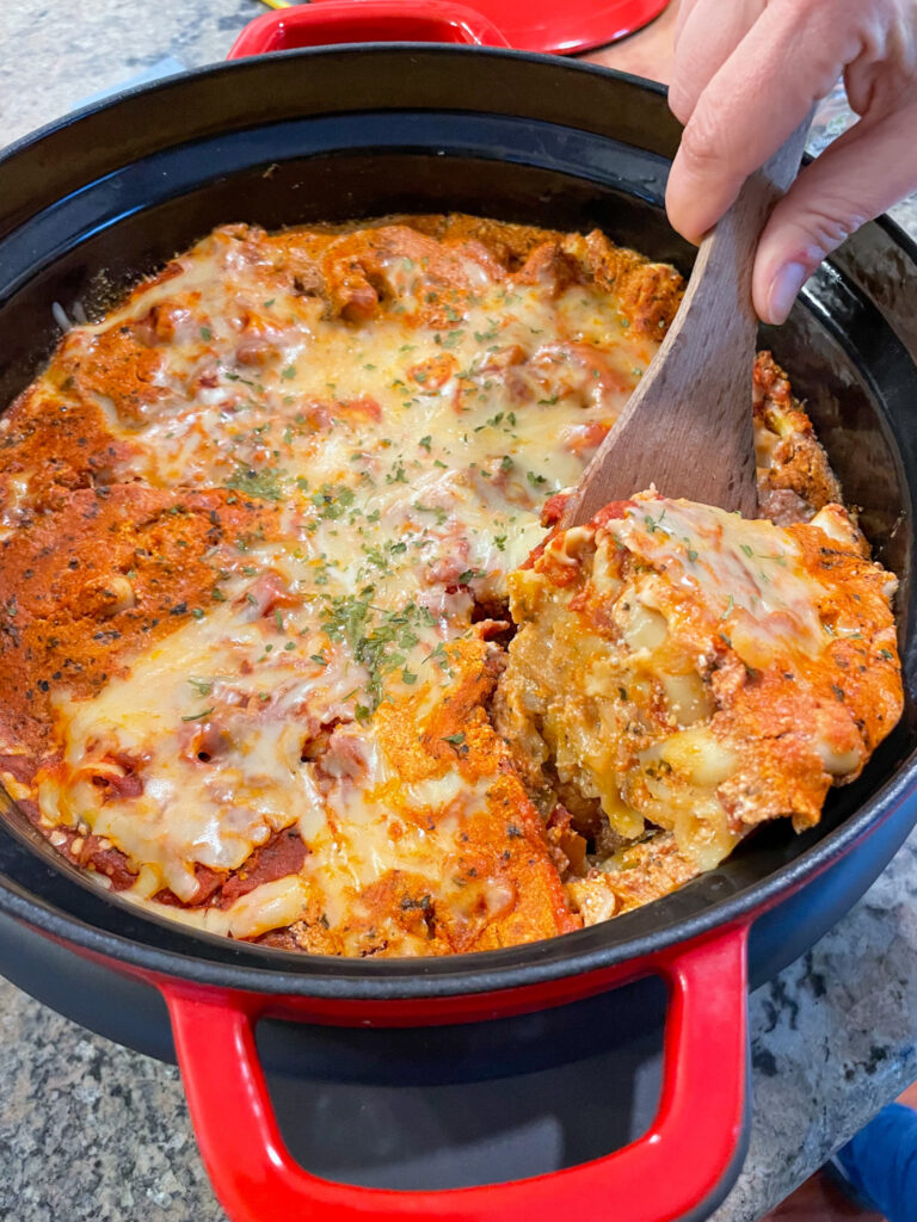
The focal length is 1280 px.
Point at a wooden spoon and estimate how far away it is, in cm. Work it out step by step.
Position in the image: (697, 376)
Edges: (579, 523), (807, 119)
Span in the image = sqrt((807 - 579)^2 + (523 - 119)^2) = 464 px
Actual span: about 13.0 cm
Distance from the camera = focal length * actual span / span in the image = 1280 * 13.0 / 464 = 35.9 cm
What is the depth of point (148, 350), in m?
0.43
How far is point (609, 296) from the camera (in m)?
0.45
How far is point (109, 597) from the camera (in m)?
0.37
